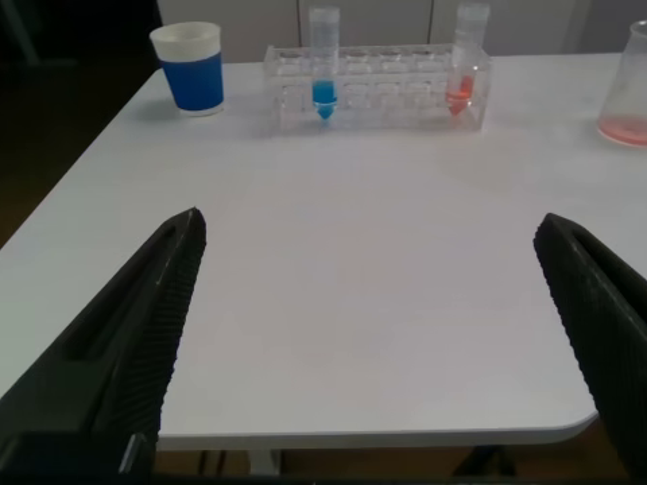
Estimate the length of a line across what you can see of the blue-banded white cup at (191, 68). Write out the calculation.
Physical size ≈ 6.5 cm
Edges: (163, 71), (221, 66)
Size in the image = √((221 − 163)² + (71 − 66)²) = 58 px
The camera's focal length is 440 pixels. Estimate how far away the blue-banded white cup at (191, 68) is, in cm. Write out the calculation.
Distance = focal length × physical size ÷ size in the image = 440 × 6.5 ÷ 58 = 49.3 cm
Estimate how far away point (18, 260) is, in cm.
34.0
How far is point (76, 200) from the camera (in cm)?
40.2
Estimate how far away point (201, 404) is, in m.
0.244
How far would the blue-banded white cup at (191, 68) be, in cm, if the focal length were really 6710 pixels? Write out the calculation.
Distance = focal length × physical size ÷ size in the image = 6710 × 6.5 ÷ 58 = 752.0 cm
